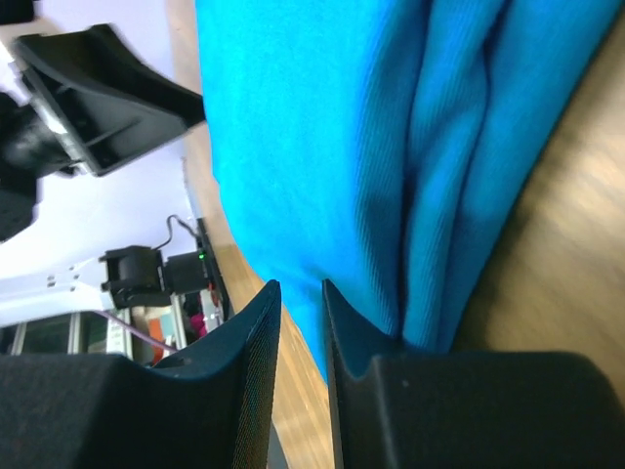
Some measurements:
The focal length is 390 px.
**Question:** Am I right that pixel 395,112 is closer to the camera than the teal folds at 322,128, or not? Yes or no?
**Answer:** yes

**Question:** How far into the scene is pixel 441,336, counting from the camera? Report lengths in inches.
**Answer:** 3.7 in

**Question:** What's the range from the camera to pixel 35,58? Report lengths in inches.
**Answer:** 9.9 in

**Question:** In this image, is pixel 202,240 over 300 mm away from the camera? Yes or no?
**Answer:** yes

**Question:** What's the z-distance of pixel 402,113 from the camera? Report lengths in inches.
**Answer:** 3.2 in

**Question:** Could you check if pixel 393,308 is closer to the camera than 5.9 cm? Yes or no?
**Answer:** no

